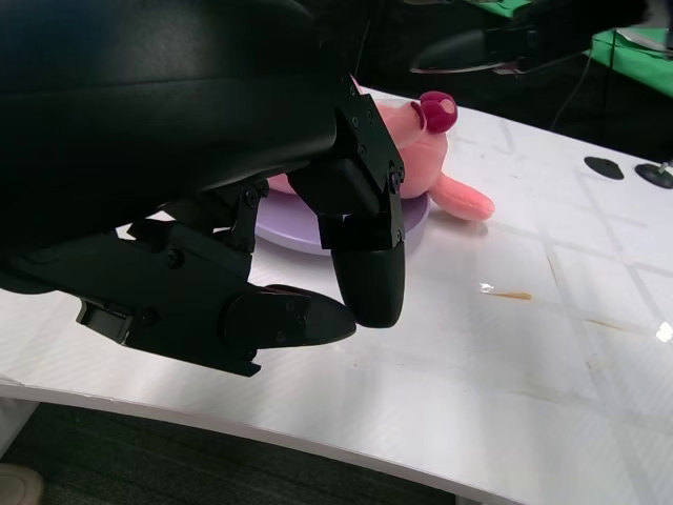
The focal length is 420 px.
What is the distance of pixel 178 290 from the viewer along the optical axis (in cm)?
8.9

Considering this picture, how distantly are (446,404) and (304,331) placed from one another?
171 mm

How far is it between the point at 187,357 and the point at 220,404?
147 mm

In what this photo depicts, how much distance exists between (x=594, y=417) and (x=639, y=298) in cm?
16.6

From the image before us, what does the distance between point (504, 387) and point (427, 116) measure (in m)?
0.20

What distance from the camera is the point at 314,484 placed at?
850 millimetres

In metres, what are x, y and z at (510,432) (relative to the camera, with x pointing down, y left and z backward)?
(0.110, -0.102, -0.251)

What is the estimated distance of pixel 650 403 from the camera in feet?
0.96

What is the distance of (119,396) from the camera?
8.40 inches

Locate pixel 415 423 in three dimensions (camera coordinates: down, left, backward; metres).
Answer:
(0.099, -0.043, -0.241)

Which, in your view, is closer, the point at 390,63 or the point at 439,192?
the point at 439,192

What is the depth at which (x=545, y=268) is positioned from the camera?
380 millimetres

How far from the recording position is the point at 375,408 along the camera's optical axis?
0.797 feet

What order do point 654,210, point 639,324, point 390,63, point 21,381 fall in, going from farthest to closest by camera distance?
point 390,63, point 654,210, point 639,324, point 21,381

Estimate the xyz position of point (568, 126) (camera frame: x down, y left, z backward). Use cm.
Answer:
(-28.9, -51.9, -95.0)

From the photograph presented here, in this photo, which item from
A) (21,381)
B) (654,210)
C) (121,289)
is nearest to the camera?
(121,289)

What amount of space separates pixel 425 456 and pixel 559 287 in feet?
0.71

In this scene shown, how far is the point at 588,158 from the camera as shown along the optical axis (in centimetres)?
59.9

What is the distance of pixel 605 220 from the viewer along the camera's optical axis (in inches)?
18.74

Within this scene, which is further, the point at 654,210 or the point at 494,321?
the point at 654,210

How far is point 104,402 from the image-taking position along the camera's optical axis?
21.3 centimetres

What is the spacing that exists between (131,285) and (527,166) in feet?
1.76

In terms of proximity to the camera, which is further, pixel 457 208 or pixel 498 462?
pixel 457 208
